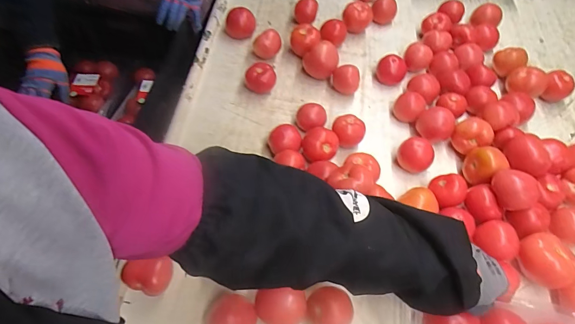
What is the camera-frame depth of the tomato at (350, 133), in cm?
64.4
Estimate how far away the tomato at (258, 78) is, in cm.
70.7
